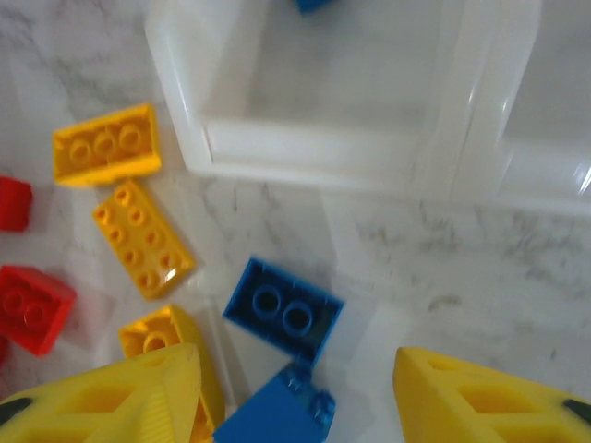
The blue lego @ (292, 314): how long?
a) 46 mm b) 79 mm c) 135 mm
=> a
Does the width of the yellow brick @ (103, 149) exceed 50 mm?
a) No b) Yes
=> a
Would a 44 mm slot accommodate the blue lego @ (292, 314) widthwise?
a) No b) Yes
=> b
which is nearer, the blue lego @ (292, 314) or the yellow brick @ (103, 149)
a) the yellow brick b) the blue lego
=> b
